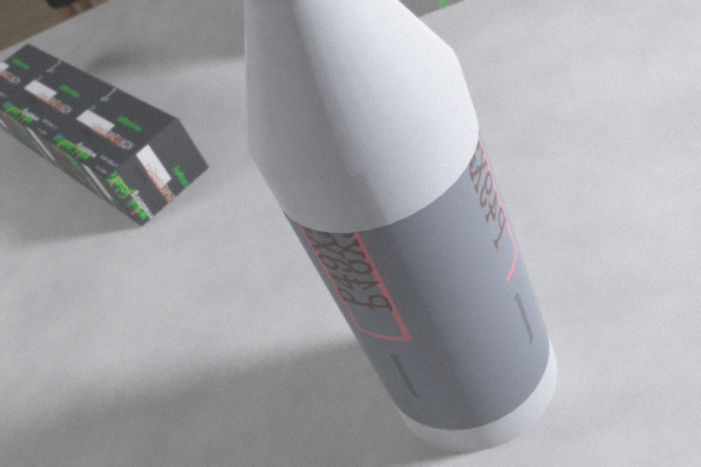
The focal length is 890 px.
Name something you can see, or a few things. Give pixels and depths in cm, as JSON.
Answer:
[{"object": "box", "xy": [97, 133], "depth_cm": 46.7}]

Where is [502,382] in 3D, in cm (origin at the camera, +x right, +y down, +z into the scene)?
(4.8, 4.8, 28.3)

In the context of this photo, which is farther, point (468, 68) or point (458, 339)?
point (468, 68)

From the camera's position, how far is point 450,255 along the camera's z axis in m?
0.240

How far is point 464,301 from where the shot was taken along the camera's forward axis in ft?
0.831

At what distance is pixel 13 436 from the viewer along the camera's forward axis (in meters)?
0.389

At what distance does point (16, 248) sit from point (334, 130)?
0.331m

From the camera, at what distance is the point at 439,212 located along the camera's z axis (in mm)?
230

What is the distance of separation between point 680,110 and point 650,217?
63 mm

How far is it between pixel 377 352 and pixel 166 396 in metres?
0.134

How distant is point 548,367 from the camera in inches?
11.96

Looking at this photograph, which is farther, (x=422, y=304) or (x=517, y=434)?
(x=517, y=434)

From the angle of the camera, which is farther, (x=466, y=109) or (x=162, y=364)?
(x=162, y=364)

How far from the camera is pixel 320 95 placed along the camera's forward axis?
0.208 meters

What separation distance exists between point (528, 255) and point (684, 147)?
0.081 m

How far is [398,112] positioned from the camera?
21.2 cm

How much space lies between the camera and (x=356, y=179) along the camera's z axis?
216 millimetres

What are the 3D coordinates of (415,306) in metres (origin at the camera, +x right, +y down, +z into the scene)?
(0.018, 0.021, 0.250)
